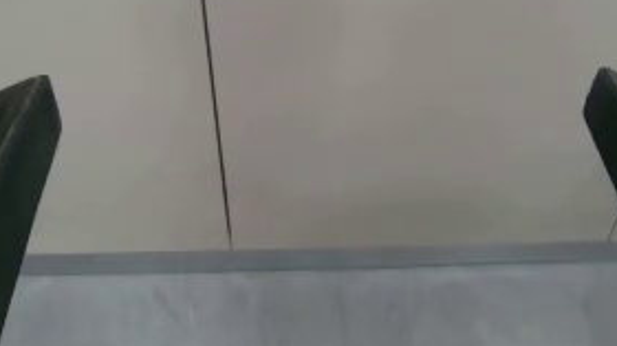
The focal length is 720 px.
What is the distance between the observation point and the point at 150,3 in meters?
0.523

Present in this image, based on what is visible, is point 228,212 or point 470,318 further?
point 470,318

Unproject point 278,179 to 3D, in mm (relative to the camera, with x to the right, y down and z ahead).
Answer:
(-29, 5, 670)

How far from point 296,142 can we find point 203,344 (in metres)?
0.285

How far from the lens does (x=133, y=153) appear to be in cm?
63.7

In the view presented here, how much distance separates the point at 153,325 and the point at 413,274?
0.998 feet

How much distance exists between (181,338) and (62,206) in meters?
0.209

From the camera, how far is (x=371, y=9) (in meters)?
0.538

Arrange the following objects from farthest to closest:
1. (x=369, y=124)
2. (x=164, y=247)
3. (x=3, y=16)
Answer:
(x=164, y=247) > (x=369, y=124) > (x=3, y=16)

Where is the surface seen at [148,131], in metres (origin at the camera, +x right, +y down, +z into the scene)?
(-0.140, -0.037, 0.618)

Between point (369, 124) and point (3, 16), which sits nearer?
point (3, 16)

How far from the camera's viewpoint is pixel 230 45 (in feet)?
1.823

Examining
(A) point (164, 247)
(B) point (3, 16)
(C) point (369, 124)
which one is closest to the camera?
(B) point (3, 16)

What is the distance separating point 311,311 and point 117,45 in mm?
404

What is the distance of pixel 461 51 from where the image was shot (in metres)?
0.571

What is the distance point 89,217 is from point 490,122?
388 millimetres

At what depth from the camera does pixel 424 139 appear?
642 mm

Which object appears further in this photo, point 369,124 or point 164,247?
point 164,247

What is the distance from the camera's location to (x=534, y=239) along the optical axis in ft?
2.474

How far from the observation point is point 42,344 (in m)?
0.785

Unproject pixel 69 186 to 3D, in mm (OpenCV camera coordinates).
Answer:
(-225, 12, 666)

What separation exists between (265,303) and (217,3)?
409mm

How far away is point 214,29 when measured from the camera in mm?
544
